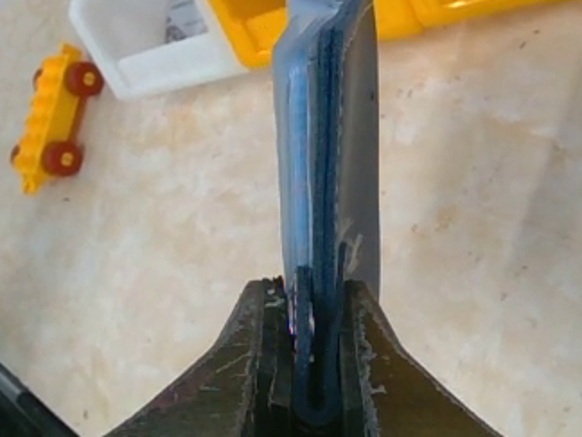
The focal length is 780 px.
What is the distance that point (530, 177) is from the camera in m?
0.346

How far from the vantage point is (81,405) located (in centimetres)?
52.1

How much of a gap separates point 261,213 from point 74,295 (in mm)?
180

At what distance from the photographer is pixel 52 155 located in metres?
0.586

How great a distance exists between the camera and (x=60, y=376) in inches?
21.45

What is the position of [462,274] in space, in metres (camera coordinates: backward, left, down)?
(-0.358, -0.080, 0.026)

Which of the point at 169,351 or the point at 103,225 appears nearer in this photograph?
the point at 169,351

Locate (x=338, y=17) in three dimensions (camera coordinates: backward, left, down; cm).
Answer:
(-12.2, -0.8, -3.2)

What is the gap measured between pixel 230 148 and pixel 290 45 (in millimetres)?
368

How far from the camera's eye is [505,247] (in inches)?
13.63

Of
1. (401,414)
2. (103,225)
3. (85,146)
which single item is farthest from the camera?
(85,146)

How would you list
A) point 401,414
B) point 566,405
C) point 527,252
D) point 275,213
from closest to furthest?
point 401,414 < point 566,405 < point 527,252 < point 275,213

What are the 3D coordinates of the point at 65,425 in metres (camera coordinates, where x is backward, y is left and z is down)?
(-0.530, 0.149, 0.137)

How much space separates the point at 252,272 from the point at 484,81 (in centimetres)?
16.9

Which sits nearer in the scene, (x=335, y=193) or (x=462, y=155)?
(x=335, y=193)

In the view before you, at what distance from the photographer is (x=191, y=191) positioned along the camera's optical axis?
503mm

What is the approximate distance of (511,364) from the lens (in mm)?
331

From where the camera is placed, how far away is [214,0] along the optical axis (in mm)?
429

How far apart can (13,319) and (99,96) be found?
18.1 cm

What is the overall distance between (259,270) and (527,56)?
18.7 cm

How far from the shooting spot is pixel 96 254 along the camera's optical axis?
0.555 metres

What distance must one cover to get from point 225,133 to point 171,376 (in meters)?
0.152
